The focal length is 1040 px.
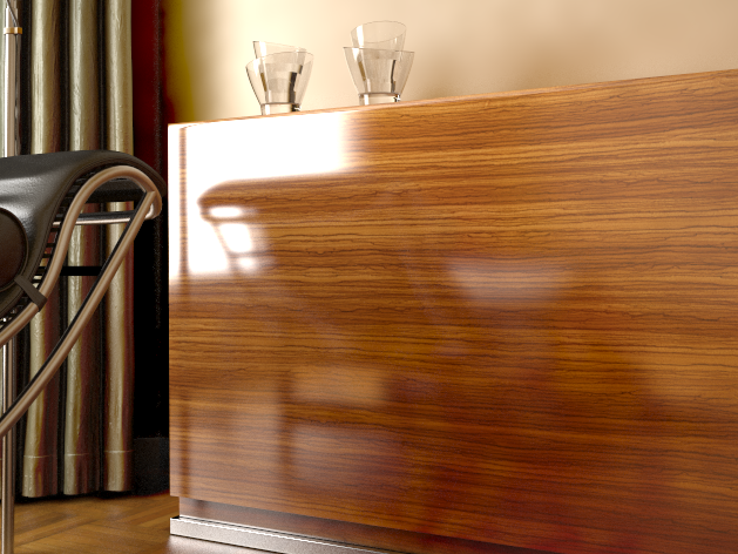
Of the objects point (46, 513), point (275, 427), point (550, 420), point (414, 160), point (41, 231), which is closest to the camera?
point (41, 231)

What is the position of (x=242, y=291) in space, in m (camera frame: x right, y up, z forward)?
(-0.27, -0.03, 2.21)

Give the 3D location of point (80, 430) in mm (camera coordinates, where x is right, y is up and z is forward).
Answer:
(-710, -371, 2657)

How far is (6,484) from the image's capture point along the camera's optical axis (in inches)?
87.7

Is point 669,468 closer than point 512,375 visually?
Yes

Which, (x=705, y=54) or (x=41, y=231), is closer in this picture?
(x=41, y=231)

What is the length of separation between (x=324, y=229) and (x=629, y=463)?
738 mm

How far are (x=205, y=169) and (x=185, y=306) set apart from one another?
0.99 feet

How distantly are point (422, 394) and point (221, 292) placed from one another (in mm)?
527

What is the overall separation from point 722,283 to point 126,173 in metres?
1.00

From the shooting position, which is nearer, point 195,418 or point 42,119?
point 195,418

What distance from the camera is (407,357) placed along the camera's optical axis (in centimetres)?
200

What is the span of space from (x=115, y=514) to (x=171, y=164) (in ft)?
2.78

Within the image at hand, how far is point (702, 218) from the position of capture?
168 cm

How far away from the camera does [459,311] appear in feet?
6.34

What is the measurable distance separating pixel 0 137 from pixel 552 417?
5.25 feet

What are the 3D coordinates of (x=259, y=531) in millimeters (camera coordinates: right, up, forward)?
(-224, -520, 2242)

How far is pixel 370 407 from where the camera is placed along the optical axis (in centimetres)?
205

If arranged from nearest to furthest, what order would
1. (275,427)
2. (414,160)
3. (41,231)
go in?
(41,231) → (414,160) → (275,427)

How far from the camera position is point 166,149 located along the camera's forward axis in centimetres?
292

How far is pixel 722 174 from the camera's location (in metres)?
1.66

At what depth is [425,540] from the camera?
2.03 meters

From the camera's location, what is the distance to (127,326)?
8.80ft
